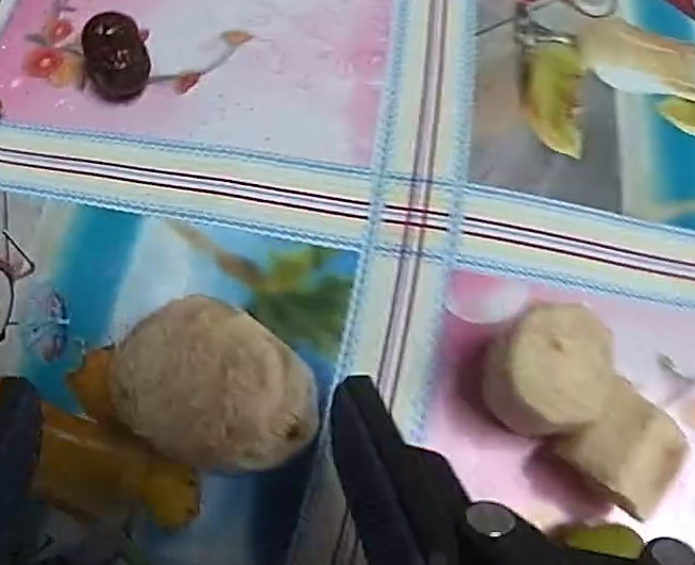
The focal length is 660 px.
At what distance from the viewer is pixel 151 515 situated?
0.439 ft

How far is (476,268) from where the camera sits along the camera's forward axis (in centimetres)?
15.3

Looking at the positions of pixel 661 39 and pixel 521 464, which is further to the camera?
pixel 661 39

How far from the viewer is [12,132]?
16.7 centimetres

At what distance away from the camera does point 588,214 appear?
0.517 ft

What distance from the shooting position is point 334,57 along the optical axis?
174mm

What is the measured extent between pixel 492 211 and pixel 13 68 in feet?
0.48

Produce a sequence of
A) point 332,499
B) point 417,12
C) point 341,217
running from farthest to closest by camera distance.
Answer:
point 417,12
point 341,217
point 332,499

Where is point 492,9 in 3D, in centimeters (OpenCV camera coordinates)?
(4.6, -7.8, 17.9)

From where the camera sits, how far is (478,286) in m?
0.15

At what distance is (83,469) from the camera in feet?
0.45

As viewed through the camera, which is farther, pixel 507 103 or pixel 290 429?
pixel 507 103

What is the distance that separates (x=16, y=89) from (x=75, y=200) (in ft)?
0.15

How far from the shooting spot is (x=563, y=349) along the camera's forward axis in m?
0.12

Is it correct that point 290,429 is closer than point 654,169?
Yes

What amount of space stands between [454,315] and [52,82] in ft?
0.43

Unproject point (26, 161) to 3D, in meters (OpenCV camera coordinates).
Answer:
(-0.089, -0.034, 0.164)

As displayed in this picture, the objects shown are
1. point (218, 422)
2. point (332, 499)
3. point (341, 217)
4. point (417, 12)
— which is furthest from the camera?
point (417, 12)

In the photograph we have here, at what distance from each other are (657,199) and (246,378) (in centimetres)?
11.6

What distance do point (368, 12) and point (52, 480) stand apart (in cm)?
15.1

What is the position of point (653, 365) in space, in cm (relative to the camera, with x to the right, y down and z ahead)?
(7.5, 2.1, 14.5)

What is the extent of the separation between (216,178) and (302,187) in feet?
0.07

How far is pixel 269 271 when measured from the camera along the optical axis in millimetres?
153
